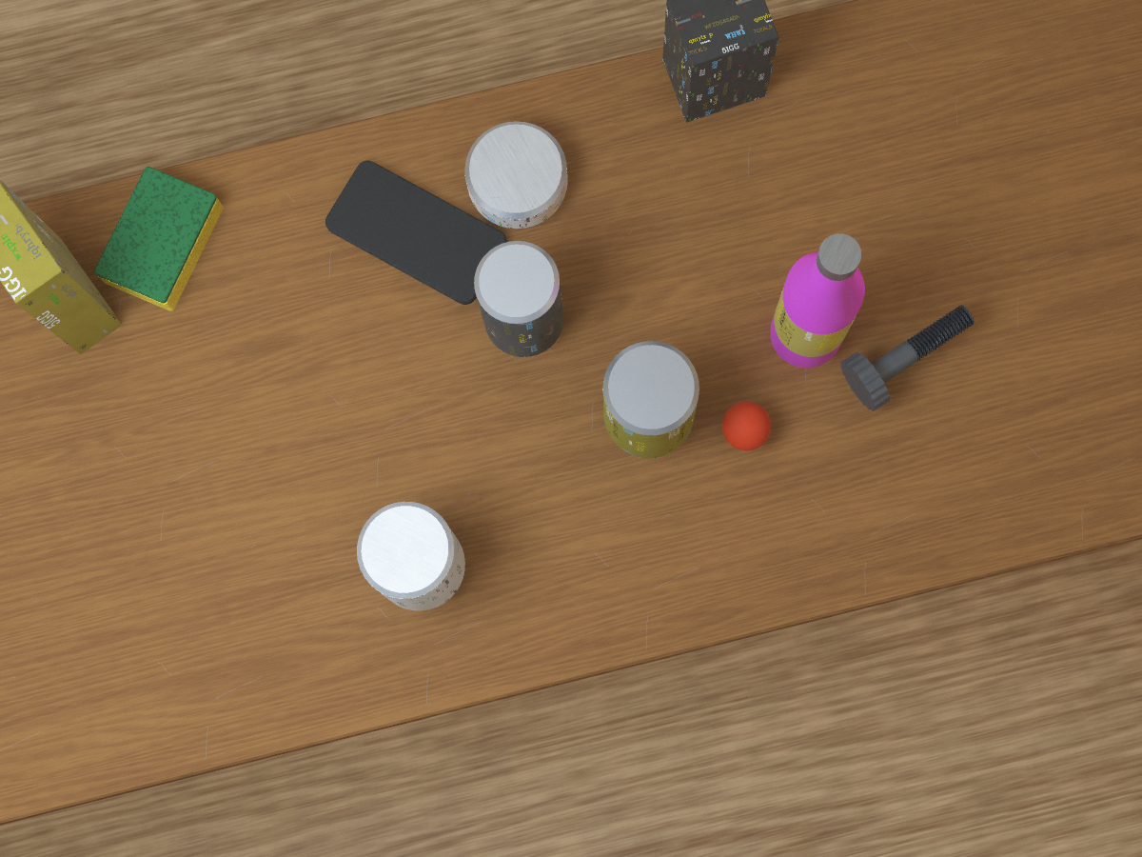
### distance camera the sponge located at x=159, y=238
I need it in metres.
1.50 meters.

### distance camera the spot at x=418, y=426
I need it in metres.
1.50 meters.

### distance camera the spot at x=152, y=243
I need it in metres.
1.50 meters.

